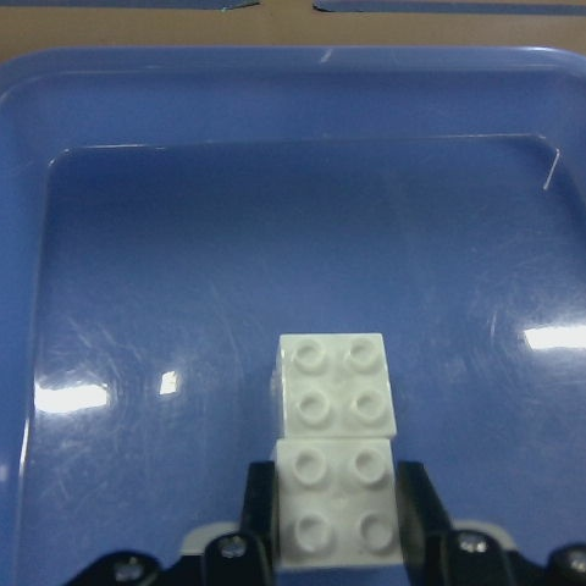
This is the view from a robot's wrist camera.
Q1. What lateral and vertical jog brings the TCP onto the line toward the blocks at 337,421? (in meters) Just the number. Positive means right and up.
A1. (0.000, 0.023)

